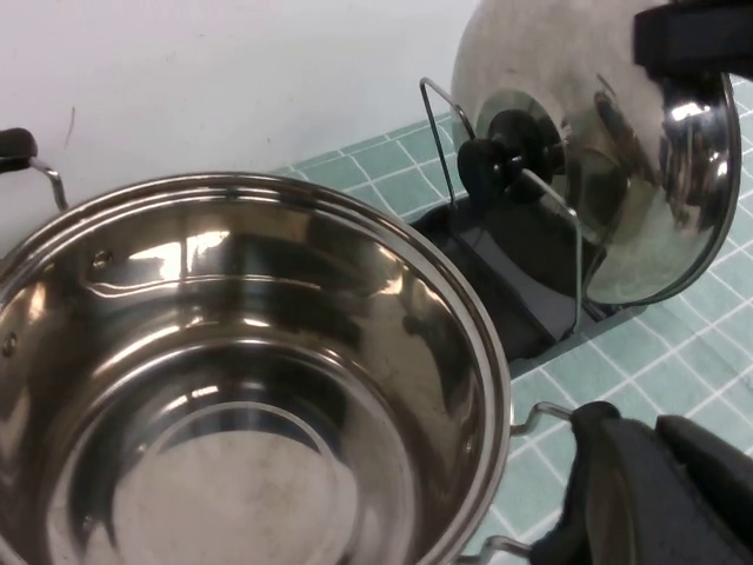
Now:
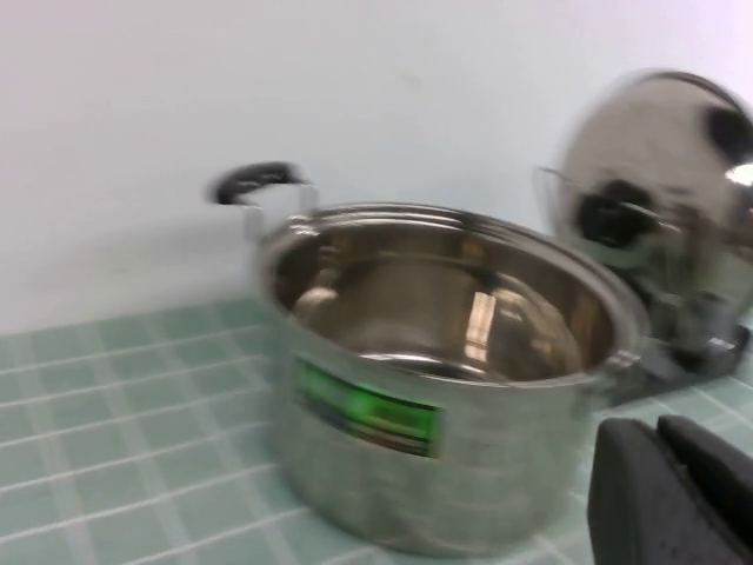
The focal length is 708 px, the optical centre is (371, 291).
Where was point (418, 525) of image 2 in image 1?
out of view
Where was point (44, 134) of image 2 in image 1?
out of view
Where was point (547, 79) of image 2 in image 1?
out of view
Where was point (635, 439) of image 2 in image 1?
on the gripper
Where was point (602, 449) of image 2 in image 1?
on the gripper
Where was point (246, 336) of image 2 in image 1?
hidden
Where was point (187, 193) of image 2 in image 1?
out of view
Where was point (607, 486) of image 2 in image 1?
on the gripper
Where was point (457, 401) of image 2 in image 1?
out of view
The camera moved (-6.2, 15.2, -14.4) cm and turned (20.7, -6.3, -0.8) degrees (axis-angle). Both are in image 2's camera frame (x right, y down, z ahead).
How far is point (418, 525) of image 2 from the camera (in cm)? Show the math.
Match in image 1: out of view, so can't triangulate
Estimated depth: about 40.1 cm
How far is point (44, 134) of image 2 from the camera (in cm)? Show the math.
Match in image 1: out of view, so can't triangulate
Estimated depth: about 50.5 cm
